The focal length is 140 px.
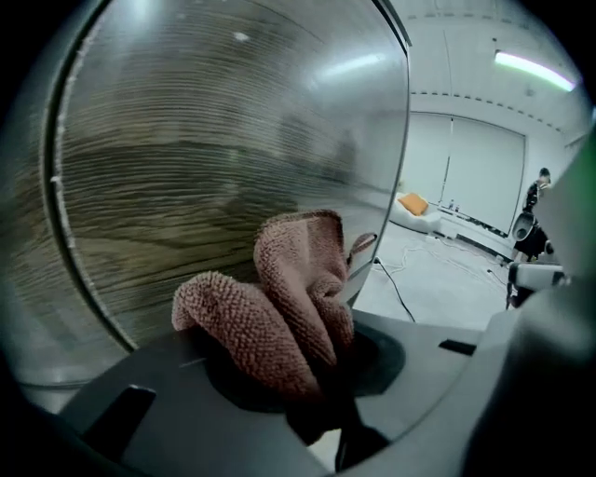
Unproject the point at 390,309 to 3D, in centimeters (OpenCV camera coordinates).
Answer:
(33.3, 26.7, 43.3)

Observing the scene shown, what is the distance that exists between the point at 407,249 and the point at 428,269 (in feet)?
0.98

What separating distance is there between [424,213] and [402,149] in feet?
7.89

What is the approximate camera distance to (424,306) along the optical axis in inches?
17.59

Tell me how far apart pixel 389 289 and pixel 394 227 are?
1.46 m

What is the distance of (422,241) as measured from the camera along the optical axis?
4.197 ft

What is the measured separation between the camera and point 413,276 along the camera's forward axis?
0.65m

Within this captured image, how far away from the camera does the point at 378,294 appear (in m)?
0.50

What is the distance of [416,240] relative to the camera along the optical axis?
127.5 cm

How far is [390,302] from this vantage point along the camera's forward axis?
0.47 m

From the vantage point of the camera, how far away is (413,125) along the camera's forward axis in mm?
2194

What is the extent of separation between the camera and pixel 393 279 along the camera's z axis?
1.950 ft

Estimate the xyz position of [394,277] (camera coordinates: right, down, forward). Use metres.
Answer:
(0.473, 0.200, 0.617)

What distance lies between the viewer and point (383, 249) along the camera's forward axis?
3.008 feet

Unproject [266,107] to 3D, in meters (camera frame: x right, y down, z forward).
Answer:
(-0.024, -0.094, 0.079)
